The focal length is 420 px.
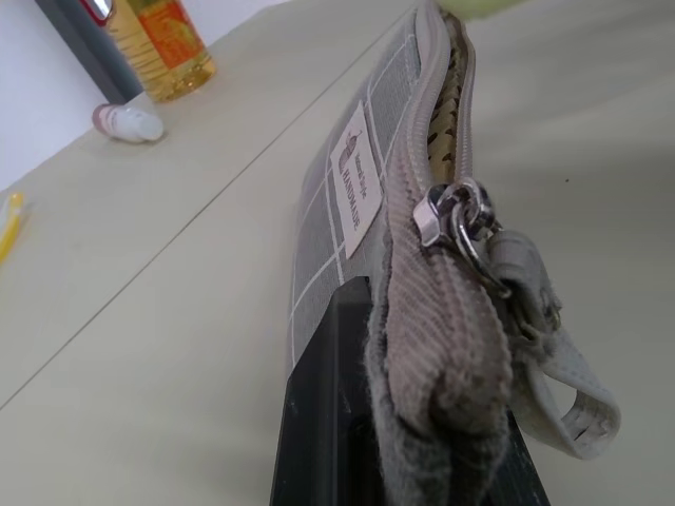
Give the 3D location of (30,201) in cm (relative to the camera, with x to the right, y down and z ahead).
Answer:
(-33.4, -5.8, 44.8)

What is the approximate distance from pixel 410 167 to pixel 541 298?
0.032m

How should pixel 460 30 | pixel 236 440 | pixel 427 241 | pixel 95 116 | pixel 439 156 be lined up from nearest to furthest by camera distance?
pixel 427 241 → pixel 439 156 → pixel 460 30 → pixel 236 440 → pixel 95 116

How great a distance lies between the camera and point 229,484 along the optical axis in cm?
14.2

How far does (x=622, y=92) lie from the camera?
223 millimetres

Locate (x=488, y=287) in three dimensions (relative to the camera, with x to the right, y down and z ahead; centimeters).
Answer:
(2.2, 0.5, 6.1)

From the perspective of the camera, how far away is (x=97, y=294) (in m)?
0.268

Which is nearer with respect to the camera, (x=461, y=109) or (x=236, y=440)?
(x=461, y=109)

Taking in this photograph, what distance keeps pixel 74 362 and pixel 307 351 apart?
21.2 centimetres

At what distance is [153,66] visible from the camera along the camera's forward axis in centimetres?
49.8

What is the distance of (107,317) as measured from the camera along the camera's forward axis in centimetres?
24.6

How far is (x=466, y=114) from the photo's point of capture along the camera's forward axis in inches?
3.74

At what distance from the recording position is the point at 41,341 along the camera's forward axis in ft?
0.827

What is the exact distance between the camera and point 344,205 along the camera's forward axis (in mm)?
132

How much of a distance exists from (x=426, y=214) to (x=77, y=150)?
1.922 feet

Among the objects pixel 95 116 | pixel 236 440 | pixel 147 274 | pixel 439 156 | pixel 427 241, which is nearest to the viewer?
pixel 427 241

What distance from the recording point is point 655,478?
9.3 centimetres

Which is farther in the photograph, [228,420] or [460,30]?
[228,420]

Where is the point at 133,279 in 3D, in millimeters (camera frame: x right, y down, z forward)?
(-130, 16, 264)

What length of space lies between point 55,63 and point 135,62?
1.297 feet

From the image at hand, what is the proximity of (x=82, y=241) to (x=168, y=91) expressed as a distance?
0.270 meters

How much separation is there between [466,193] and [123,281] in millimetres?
257

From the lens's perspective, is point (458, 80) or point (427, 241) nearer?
point (427, 241)
